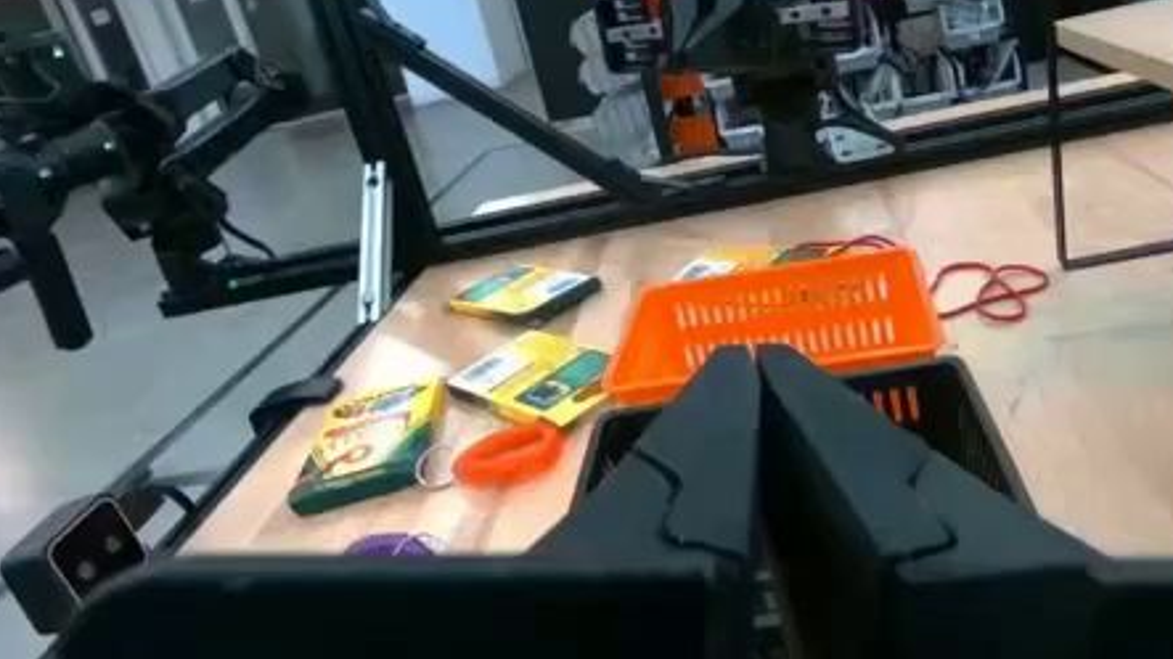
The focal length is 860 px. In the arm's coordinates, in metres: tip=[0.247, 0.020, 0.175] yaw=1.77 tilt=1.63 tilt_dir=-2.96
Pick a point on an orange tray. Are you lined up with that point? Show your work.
Orange tray: pixel (840, 305)
Going straight down, the gripper lands: below the image
Gap right in the image: about 0.057 m
Gap up in the image: about 0.331 m
Image right, in the arm's axes = (cos(yaw), sin(yaw)) = (cos(1.77), sin(1.77)) = (-0.198, 0.980)
Image up, in the arm's axes = (-sin(yaw), cos(yaw)) = (-0.980, -0.198)
Move = gap right * image right + gap up * image up = 0.057 * (-0.198, 0.980) + 0.331 * (-0.980, -0.198) = (-0.336, -0.010) m
Target = tip + move = (0.247, 0.020) + (-0.336, -0.010) = (-0.089, 0.010) m
Distance to move = sqrt((-0.336)^2 + (-0.010)^2) = 0.336 m
Lined up (within 0.02 m)? 0.336 >= 0.02, so no
